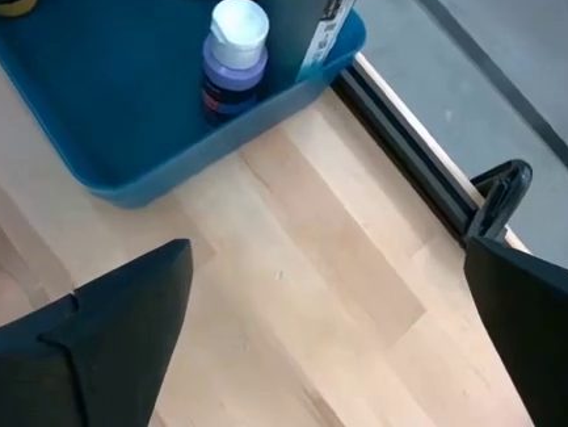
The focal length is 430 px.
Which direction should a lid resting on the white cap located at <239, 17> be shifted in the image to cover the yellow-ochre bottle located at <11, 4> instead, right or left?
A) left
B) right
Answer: A
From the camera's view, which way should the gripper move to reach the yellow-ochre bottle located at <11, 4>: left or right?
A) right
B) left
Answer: B
